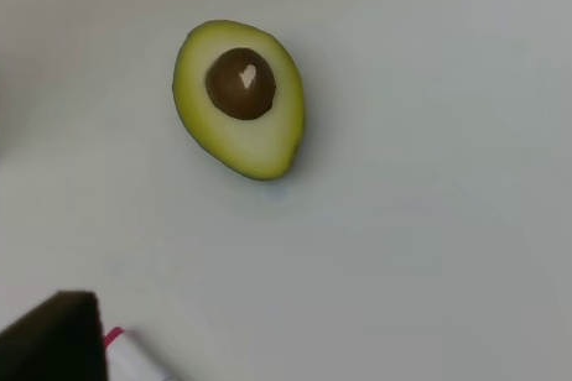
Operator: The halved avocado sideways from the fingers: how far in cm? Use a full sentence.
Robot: Laterally, the halved avocado lies away from the gripper tips by 6.4 cm left.
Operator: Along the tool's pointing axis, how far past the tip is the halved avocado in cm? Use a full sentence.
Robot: Along the gripper's pointing direction, the halved avocado lies ahead of the fingertips by 25.3 cm.
